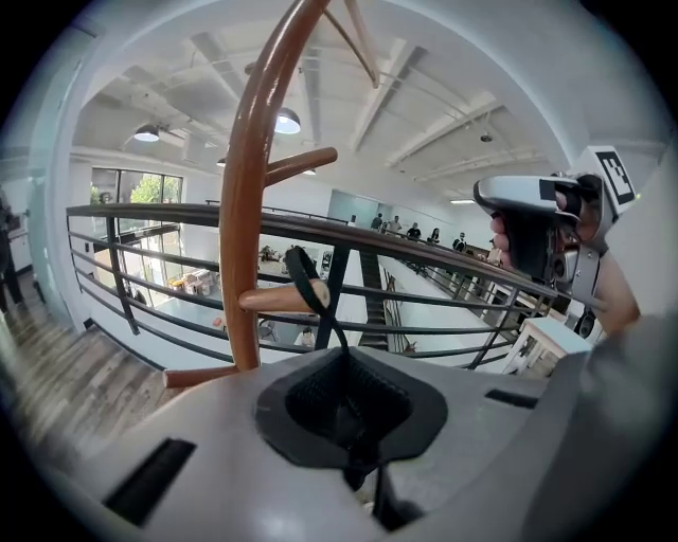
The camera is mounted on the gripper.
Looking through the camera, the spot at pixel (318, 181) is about 5.188 m away.
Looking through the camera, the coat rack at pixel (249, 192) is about 0.102 m away.
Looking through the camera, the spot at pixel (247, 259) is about 0.121 m away.
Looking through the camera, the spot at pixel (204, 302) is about 0.592 m away.
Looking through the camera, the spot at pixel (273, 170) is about 0.116 m away.
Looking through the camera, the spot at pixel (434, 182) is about 4.856 m away.
